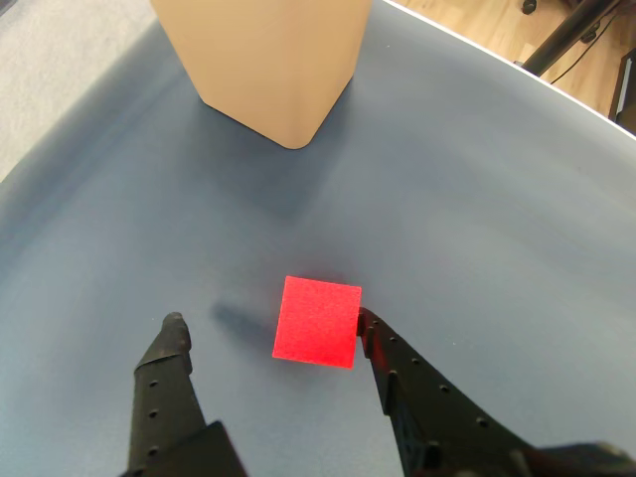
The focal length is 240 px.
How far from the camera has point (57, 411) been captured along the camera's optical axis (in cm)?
12.8

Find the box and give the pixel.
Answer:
(263,59)

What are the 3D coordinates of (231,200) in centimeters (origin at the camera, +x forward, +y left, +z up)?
(15.6, 5.1, 2.4)

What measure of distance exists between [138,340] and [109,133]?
0.440ft

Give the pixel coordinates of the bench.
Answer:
[477, 199]

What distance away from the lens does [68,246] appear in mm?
146

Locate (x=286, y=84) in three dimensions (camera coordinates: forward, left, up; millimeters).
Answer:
(116, 12, 73)

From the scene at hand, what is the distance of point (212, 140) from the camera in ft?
0.535

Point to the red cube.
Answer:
[316,321]

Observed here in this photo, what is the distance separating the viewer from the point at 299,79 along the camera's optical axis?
11.2 cm

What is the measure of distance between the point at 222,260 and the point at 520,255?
18.8 centimetres

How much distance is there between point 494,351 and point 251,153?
194mm

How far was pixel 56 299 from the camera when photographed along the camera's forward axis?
14.0 centimetres

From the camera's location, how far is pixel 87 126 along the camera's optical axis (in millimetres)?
161

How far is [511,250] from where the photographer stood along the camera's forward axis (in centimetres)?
15.6

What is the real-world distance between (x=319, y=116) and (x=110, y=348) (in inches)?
7.25

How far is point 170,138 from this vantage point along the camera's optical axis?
0.532ft
